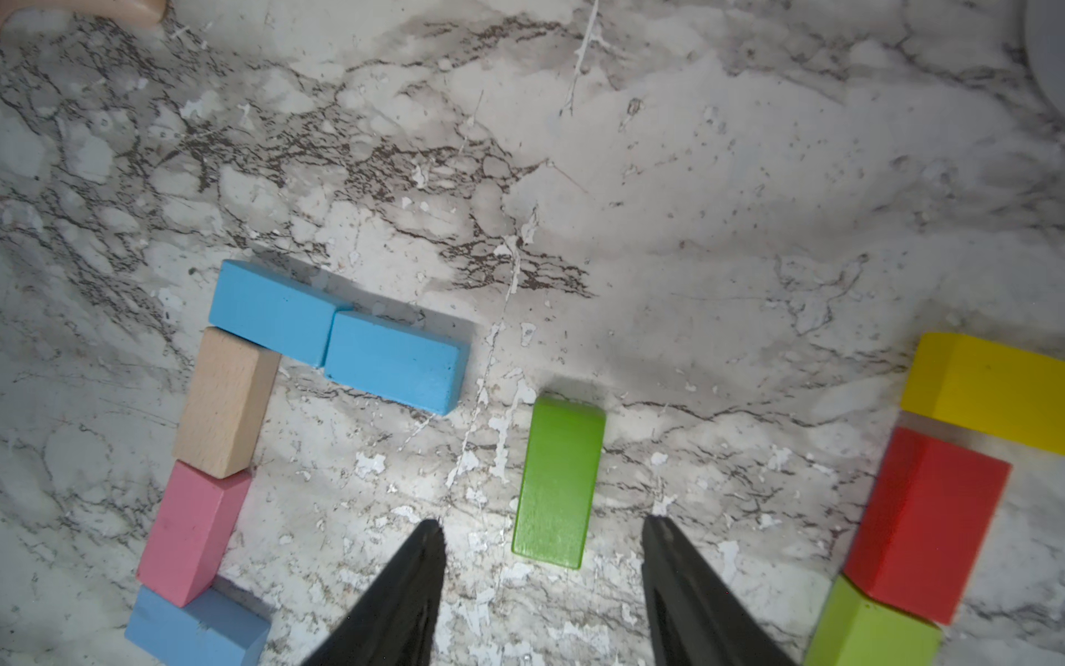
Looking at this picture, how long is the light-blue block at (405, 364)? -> Around 0.061 m, longest side.
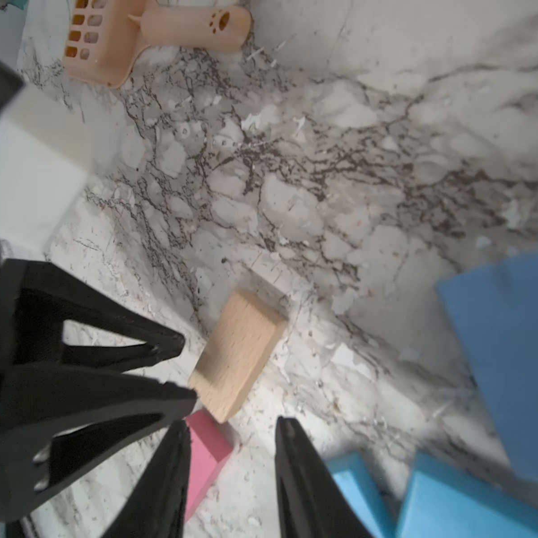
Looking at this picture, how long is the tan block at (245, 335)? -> Around 0.061 m, longest side.
